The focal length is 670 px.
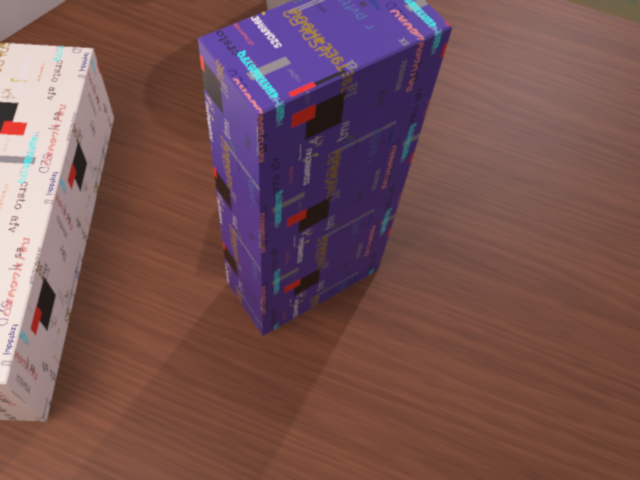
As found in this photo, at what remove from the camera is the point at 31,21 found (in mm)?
503

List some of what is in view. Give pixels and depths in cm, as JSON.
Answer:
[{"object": "box", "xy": [314, 142], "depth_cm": 25.7}]

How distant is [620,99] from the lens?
19.86 inches

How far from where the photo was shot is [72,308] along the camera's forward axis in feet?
1.289

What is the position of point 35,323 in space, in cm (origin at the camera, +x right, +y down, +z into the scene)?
(-14.2, 4.2, 33.6)

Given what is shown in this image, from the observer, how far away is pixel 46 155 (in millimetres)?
367

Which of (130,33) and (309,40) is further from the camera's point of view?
(130,33)

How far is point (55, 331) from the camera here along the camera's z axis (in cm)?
36.6

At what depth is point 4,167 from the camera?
1.184ft

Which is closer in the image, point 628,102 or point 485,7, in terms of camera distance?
point 628,102

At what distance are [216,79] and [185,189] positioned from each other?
205mm

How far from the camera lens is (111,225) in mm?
422

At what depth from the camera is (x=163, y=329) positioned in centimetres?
39.0

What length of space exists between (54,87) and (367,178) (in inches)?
8.01

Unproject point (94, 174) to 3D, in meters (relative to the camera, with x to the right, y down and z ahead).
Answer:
(-0.142, -0.041, 0.424)

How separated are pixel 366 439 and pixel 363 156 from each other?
0.164 metres

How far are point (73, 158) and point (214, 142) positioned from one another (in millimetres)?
137

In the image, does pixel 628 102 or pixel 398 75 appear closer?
pixel 398 75
